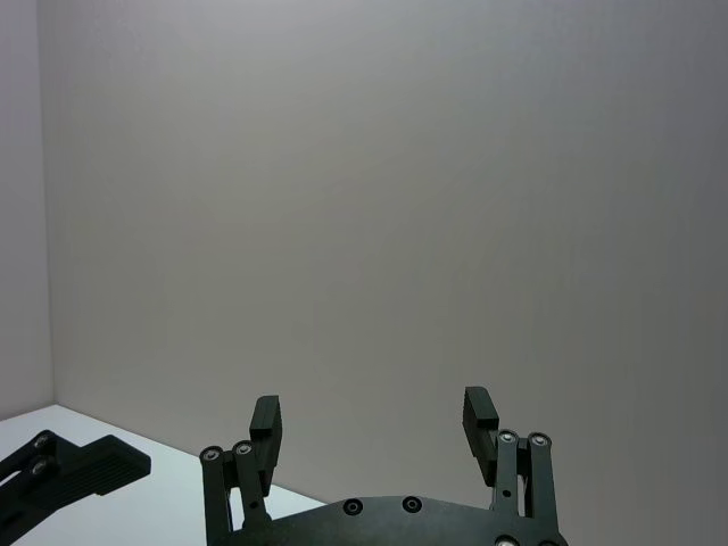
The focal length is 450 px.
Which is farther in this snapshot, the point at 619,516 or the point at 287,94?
the point at 287,94

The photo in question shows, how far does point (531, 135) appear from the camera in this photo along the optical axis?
0.379m

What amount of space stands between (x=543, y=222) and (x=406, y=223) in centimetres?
12.7

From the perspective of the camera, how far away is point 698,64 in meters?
0.319

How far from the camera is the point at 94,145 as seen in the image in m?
0.649

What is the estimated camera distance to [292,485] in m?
0.559

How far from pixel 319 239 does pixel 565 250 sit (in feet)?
0.822

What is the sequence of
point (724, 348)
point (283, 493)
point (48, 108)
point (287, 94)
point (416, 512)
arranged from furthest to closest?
1. point (48, 108)
2. point (283, 493)
3. point (287, 94)
4. point (724, 348)
5. point (416, 512)

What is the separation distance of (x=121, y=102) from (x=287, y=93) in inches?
11.07

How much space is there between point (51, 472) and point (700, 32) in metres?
0.446

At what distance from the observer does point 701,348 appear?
13.35 inches

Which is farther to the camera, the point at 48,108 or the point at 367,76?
the point at 48,108

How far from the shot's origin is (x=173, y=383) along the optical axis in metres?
0.639

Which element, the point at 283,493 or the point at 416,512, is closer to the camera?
the point at 416,512

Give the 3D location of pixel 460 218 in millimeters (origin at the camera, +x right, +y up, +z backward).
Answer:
(92, 51, -419)

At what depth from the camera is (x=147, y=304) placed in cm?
64.2

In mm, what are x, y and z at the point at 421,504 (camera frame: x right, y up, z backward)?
(16, -61, -117)

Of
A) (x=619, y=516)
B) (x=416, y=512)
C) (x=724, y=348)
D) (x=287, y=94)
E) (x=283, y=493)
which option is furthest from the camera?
(x=283, y=493)

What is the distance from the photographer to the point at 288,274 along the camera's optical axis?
0.522 metres

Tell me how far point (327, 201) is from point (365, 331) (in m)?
0.146

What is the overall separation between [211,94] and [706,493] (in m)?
0.626

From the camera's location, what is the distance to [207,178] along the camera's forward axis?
1.832ft

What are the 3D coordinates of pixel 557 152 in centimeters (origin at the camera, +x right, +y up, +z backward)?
(16.3, 10.0, -37.1)
